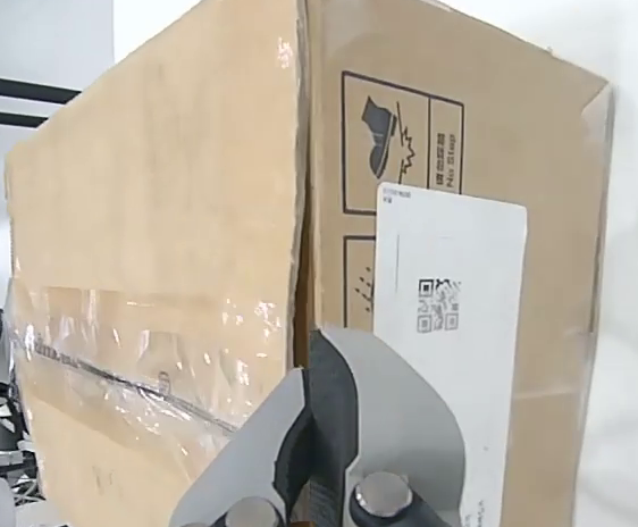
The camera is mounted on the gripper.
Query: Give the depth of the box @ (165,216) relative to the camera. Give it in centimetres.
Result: It's about 19.2 centimetres away.
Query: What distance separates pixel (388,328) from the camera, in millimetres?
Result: I'd estimate 170 millimetres.
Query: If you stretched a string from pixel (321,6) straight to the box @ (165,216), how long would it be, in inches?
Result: ~3.4 inches
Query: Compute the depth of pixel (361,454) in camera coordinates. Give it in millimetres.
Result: Depth: 85 millimetres.
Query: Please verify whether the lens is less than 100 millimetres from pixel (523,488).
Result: No
